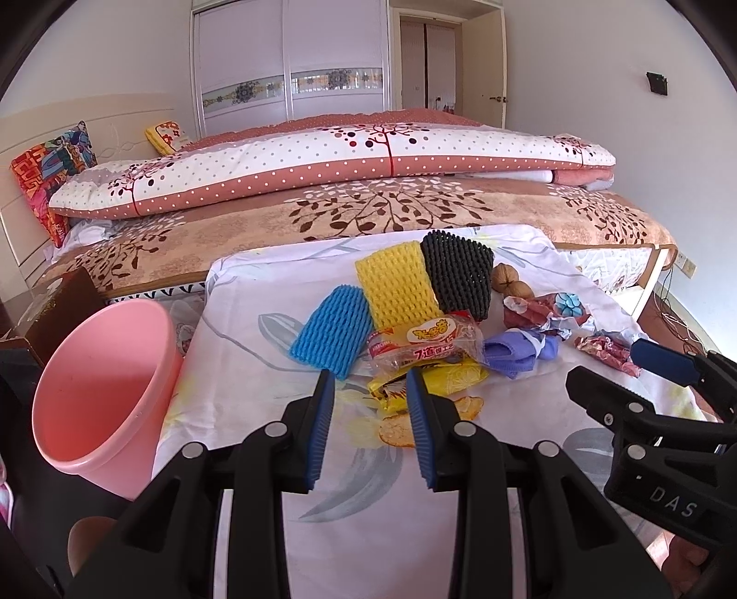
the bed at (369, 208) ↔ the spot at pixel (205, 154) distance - 41.7 centimeters
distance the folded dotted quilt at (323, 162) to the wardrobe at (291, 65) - 215.6 centimeters
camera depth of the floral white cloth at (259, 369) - 22.4 centimeters
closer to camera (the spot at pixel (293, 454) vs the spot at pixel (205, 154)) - The spot at pixel (293, 454)
